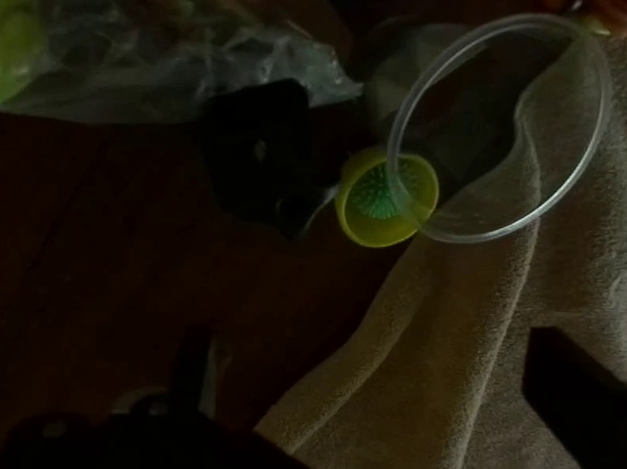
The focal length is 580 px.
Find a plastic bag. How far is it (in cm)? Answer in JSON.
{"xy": [156, 45], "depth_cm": 23.5}
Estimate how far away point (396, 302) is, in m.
0.40
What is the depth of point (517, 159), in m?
0.34
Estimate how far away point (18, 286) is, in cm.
34.2
